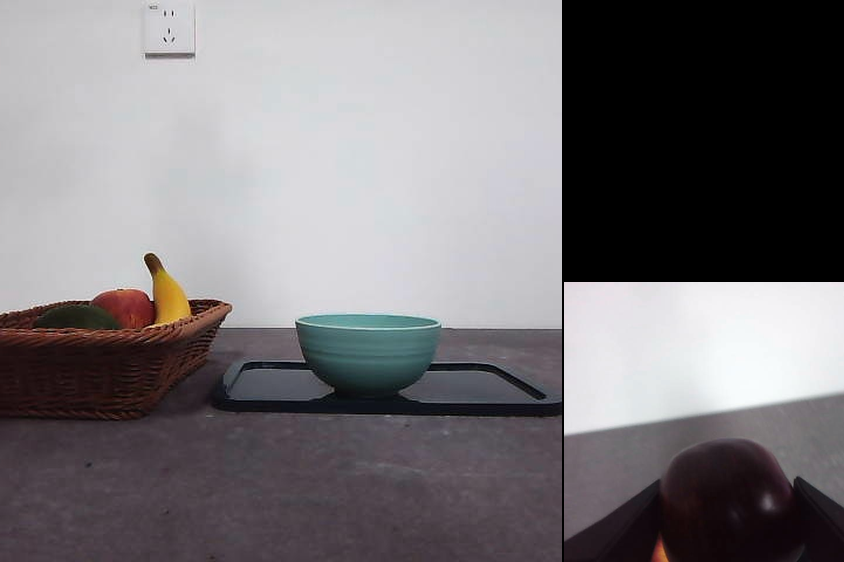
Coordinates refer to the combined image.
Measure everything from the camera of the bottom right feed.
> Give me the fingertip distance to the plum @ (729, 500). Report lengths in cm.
roughly 3.6cm
